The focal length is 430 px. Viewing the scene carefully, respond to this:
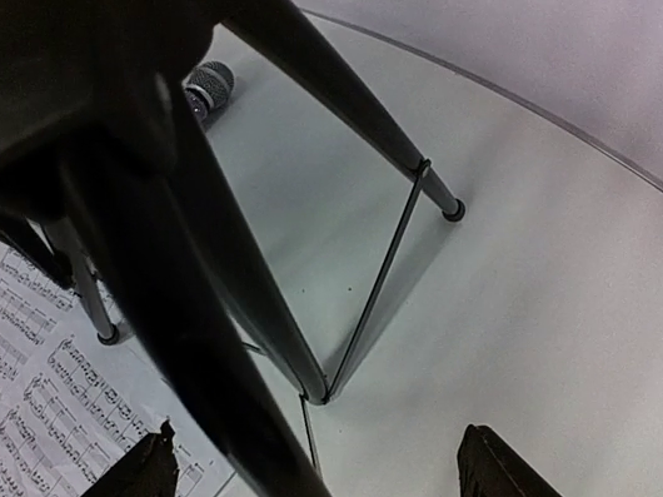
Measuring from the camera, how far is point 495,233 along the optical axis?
33.5cm

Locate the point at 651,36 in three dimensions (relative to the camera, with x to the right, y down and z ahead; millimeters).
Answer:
(274, -177, 266)

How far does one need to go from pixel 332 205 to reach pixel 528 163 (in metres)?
0.188

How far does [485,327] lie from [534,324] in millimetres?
38

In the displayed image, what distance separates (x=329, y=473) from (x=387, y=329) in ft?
0.359

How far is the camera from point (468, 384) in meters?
0.277

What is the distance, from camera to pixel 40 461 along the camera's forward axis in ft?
0.875

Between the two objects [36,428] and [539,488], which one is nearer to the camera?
[539,488]

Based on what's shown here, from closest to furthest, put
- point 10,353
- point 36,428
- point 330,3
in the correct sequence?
point 36,428
point 10,353
point 330,3

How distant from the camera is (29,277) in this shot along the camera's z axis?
36.2 centimetres

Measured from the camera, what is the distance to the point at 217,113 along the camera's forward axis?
445 millimetres

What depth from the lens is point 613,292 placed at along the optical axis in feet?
0.966

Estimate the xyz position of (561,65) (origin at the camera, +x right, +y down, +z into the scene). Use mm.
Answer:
(229, -179, 358)

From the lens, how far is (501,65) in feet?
1.358

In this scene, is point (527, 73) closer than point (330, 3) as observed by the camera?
Yes

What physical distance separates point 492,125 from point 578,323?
0.687ft

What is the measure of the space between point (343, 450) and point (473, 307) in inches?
5.44

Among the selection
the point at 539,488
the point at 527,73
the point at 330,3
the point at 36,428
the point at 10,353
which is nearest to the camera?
the point at 539,488

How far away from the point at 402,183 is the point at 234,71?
0.265m

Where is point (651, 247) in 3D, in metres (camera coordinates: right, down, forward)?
(0.283, 0.001, 0.309)

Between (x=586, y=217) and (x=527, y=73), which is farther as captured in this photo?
(x=527, y=73)

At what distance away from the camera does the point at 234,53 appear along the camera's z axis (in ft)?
1.659

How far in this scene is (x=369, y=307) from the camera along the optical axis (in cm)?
31.3
